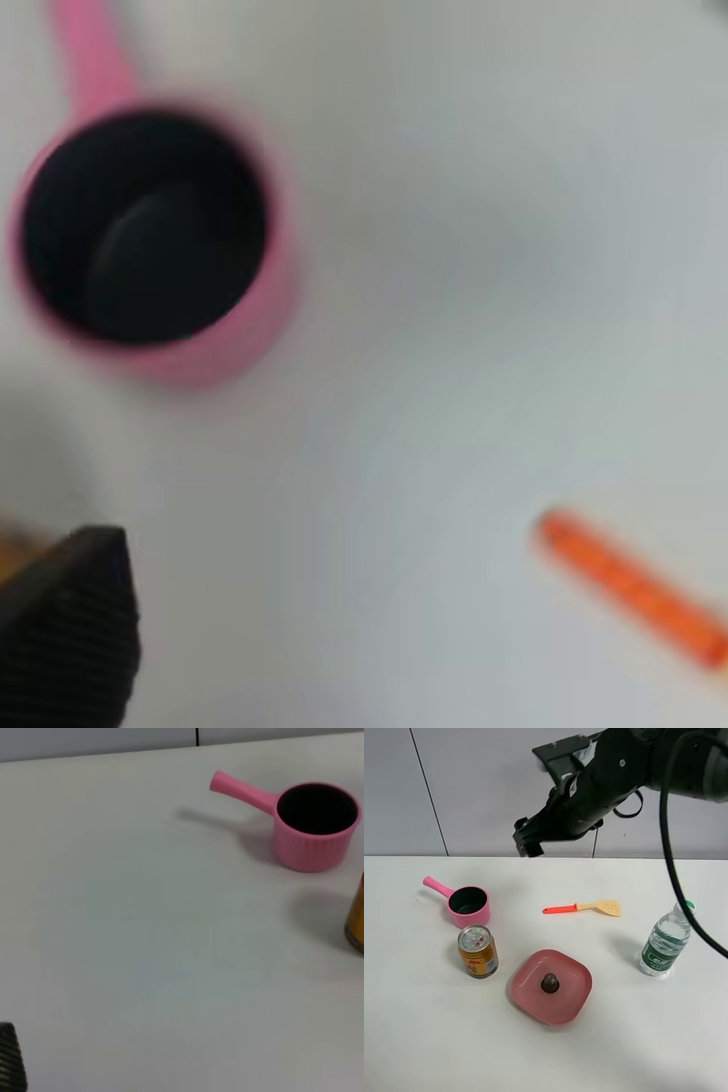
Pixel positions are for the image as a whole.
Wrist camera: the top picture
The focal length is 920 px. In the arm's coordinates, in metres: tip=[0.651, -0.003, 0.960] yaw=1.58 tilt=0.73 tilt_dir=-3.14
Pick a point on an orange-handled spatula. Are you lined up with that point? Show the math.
Orange-handled spatula: at (640, 593)
Going straight down, the gripper lands at: (445, 654)
Offset right in the image ~ 0.068 m
Offset up in the image ~ 0.019 m
Image right, in the arm's axes = (cos(yaw), sin(yaw)) = (cos(1.58), sin(1.58)) = (-0.009, 1.000)
Image up, in the arm's axes = (-sin(yaw), cos(yaw)) = (-1.000, -0.009)
Move = offset right * image right + offset up * image up = 0.068 * (-0.009, 1.000) + 0.019 * (-1.000, -0.009) = (-0.020, 0.068) m
Goal = tip + move = (0.651, -0.003) + (-0.020, 0.068) = (0.631, 0.065) m
Distance to move = sqrt((-0.020)**2 + 0.068**2) = 0.071 m
Lined up (within 0.02 m)? 0.071 >= 0.02, so no
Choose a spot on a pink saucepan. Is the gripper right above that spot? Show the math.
Pink saucepan: at (147, 243)
Going straight down, the gripper lands at: (445, 654)
Offset right in the image ~ -0.110 m
Offset up in the image ~ 0.145 m
Image right, in the arm's axes = (cos(yaw), sin(yaw)) = (cos(1.58), sin(1.58)) = (-0.009, 1.000)
Image up, in the arm's axes = (-sin(yaw), cos(yaw)) = (-1.000, -0.009)
Move = offset right * image right + offset up * image up = -0.110 * (-0.009, 1.000) + 0.145 * (-1.000, -0.009) = (-0.144, -0.111) m
Goal = tip + move = (0.651, -0.003) + (-0.144, -0.111) = (0.507, -0.114) m
Distance to move = sqrt((-0.144)**2 + (-0.111)**2) = 0.182 m
Lined up (within 0.02 m)? 0.182 >= 0.02, so no
